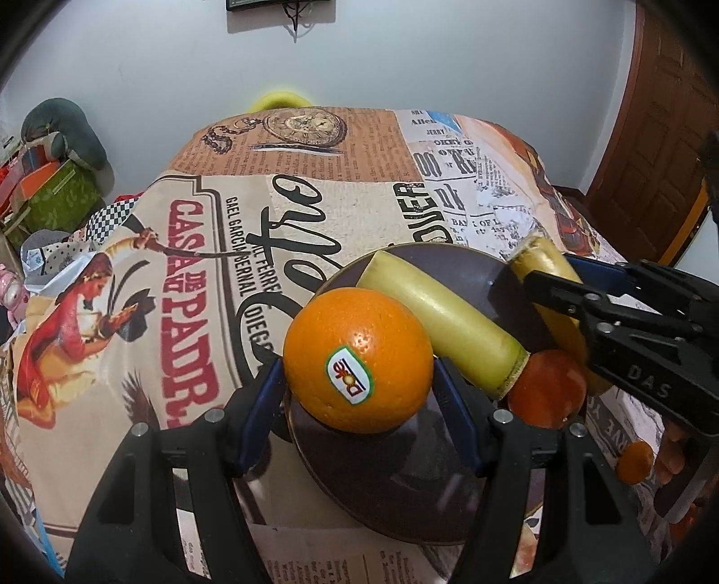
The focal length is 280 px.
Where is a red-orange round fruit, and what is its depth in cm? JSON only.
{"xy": [545, 388], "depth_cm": 11.3}
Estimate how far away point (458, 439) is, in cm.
7.8
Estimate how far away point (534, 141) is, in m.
1.23
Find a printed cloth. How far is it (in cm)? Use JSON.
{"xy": [314, 189], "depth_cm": 29.8}
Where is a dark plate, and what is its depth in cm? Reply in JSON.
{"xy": [404, 494], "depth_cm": 10.9}
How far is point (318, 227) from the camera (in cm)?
25.8
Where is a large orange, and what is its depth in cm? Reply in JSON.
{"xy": [357, 359], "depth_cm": 9.2}
